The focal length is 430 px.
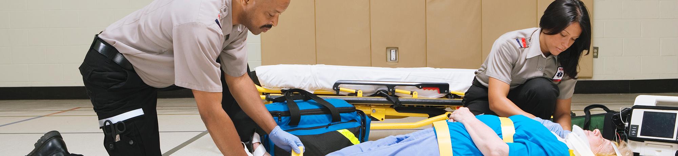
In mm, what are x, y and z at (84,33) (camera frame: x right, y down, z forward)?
(-3116, -541, 5207)

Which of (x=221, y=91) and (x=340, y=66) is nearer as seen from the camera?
(x=221, y=91)

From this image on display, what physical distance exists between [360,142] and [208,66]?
1016mm

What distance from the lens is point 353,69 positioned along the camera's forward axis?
2.62 m

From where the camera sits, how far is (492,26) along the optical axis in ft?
16.1

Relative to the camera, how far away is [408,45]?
496 centimetres

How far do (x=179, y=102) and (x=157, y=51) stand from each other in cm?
387

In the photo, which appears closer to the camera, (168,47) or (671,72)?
(168,47)

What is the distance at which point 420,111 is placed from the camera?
8.38 ft

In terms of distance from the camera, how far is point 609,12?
496 centimetres

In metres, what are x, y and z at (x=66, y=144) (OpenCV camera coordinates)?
(-1.64, 0.40, 2.56)

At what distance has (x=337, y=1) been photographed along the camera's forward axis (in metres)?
4.93

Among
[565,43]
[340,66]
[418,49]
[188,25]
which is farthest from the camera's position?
[418,49]

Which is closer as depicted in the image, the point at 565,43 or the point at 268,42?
the point at 565,43

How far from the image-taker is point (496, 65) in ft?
6.38

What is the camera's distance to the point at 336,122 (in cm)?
196

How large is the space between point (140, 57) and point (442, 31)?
4041 millimetres

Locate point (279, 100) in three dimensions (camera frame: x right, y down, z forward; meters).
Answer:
(-0.28, 0.11, 2.04)

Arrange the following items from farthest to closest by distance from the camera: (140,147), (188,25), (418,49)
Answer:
1. (418,49)
2. (140,147)
3. (188,25)

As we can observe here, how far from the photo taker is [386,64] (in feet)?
16.4

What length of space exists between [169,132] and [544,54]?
7.89 ft

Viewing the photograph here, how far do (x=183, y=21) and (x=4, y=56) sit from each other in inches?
219

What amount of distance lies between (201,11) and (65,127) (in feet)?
8.86
